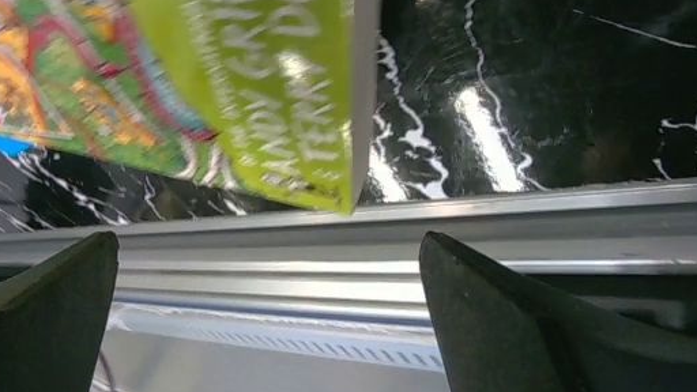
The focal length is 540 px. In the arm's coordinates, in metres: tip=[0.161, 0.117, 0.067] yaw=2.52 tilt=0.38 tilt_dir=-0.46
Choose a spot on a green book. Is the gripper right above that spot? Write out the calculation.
Green book: at (134, 3)
Spot straight below the gripper: (287, 198)
Error right in the image ≈ -0.036 m
Error up in the image ≈ 0.060 m
Image right, in the arm's axes = (cos(yaw), sin(yaw)) = (cos(2.52), sin(2.52)) = (-0.813, 0.582)
Image up, in the arm's axes = (-sin(yaw), cos(yaw)) = (-0.582, -0.813)
Move = error right × image right + error up × image up = -0.036 × (-0.813, 0.582) + 0.060 × (-0.582, -0.813) = (-0.006, -0.070) m
New position = tip + move = (0.161, 0.117) + (-0.006, -0.070) = (0.155, 0.047) m
Distance to move = √((-0.006)² + (-0.070)²) = 0.070 m
Lined up (within 0.02 m)? 0.070 ≥ 0.02, so no
